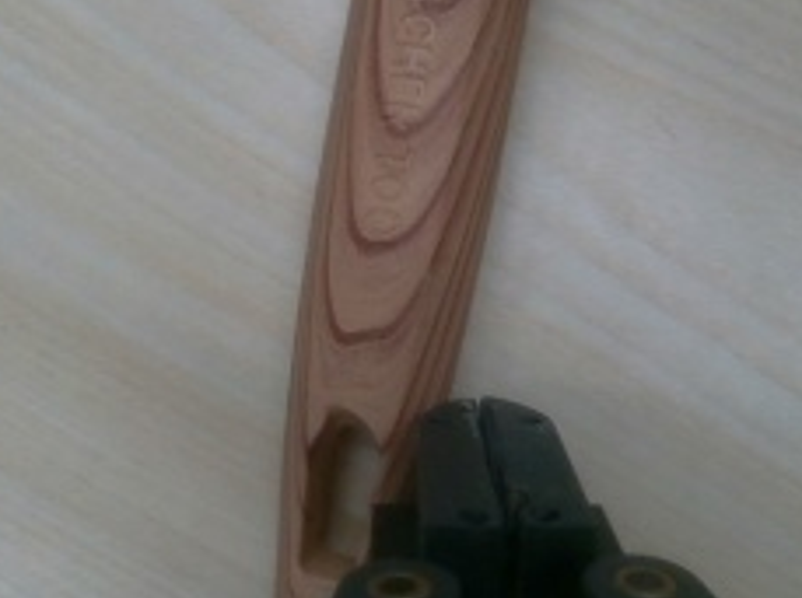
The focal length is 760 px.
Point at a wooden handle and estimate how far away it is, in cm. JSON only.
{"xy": [429, 68], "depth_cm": 10.1}
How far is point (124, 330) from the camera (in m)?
0.120
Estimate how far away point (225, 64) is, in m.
0.116
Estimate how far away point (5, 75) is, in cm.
11.9
